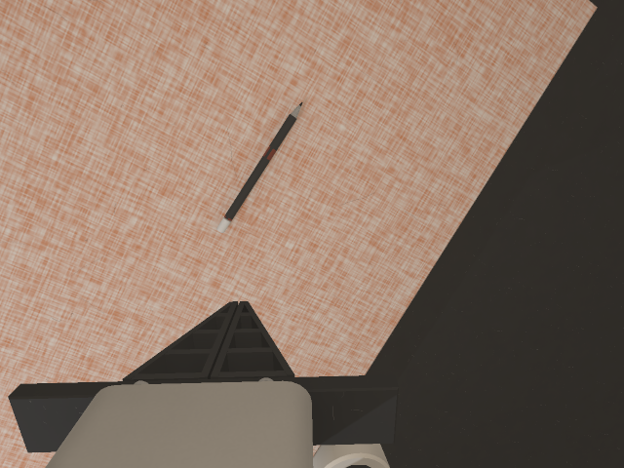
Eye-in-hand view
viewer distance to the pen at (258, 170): 32.3cm
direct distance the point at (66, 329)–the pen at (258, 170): 22.1cm
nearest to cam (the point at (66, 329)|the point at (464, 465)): the point at (66, 329)
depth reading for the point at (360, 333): 38.8cm
